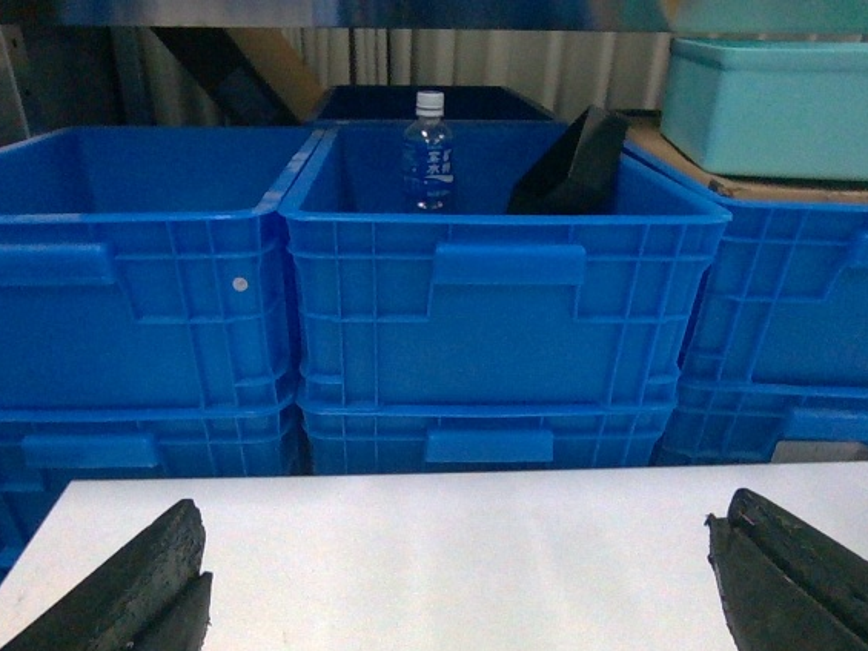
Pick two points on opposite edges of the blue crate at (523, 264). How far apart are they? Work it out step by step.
Real size ≈ 29.7 cm
Edges: (295, 264), (707, 264)
Apparent size = 707 - 295 = 412 px
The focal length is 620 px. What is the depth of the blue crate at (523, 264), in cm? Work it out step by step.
Distance = focal length · real size / apparent size = 620 · 29.7 / 412 = 44.7 cm
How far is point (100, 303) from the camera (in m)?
0.436
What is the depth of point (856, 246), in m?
0.467
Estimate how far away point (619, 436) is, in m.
0.522
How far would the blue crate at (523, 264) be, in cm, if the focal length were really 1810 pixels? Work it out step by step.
Distance = focal length · real size / apparent size = 1810 · 29.7 / 412 = 130.5 cm
